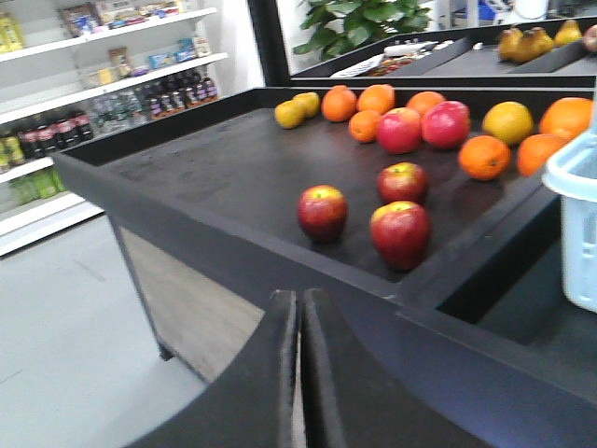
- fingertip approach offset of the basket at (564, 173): 29.2 cm
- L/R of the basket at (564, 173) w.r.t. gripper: right
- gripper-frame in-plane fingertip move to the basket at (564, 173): 24.1 cm to the right and 4.6 cm down
